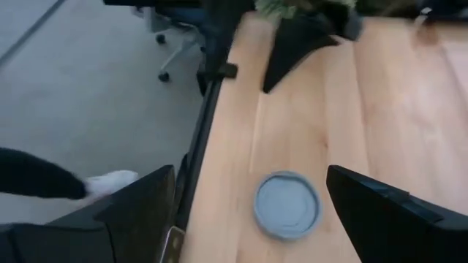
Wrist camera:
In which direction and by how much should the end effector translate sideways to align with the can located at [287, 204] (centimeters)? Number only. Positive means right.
4
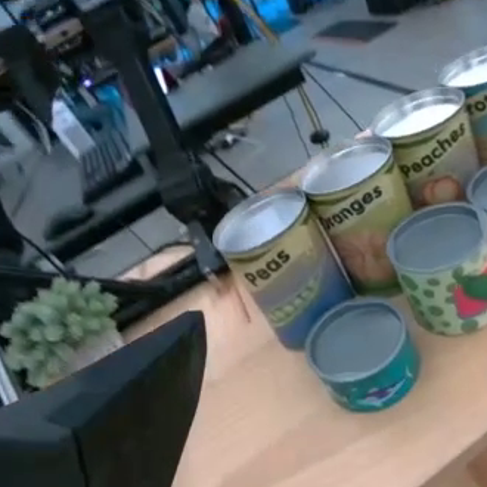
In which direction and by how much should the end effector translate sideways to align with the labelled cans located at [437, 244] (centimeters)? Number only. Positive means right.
6
